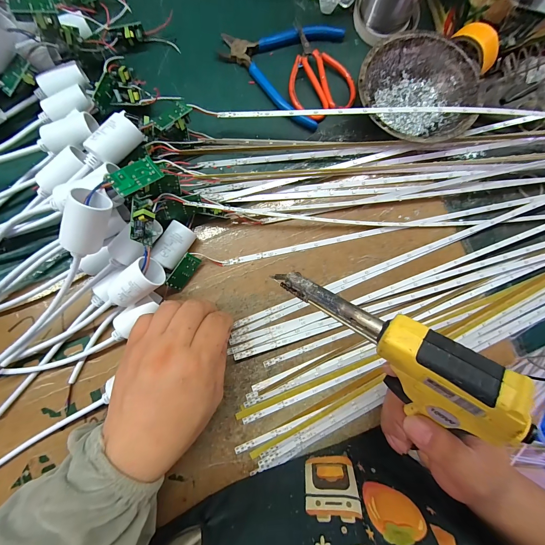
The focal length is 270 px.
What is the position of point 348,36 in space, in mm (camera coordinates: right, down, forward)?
(94, -290, 330)

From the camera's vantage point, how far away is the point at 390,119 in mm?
309

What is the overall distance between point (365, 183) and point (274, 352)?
0.684ft

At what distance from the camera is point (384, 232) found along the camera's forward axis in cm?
29.7

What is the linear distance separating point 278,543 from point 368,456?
4.52 inches

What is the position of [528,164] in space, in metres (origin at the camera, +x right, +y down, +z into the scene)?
(0.283, -0.119, 0.296)

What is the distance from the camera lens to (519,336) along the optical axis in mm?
294

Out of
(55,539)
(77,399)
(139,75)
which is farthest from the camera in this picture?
(139,75)

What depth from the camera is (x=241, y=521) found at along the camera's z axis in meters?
0.20

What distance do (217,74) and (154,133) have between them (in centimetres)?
11.3

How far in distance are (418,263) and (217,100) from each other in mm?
290

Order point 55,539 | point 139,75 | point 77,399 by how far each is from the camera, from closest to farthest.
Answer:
point 55,539 → point 77,399 → point 139,75

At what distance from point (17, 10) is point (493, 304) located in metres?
0.52

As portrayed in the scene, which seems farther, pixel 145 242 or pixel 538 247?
pixel 538 247

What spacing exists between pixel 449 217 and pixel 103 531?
0.40m

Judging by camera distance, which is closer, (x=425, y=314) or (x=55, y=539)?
(x=55, y=539)

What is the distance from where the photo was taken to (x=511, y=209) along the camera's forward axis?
0.30 m

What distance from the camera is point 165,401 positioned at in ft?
0.60

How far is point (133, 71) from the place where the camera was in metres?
0.29

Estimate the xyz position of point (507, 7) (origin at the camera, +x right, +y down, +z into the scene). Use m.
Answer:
(0.233, -0.263, 0.266)

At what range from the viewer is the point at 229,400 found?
0.27 metres

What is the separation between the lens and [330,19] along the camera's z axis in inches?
13.16

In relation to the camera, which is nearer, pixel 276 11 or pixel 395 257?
pixel 395 257
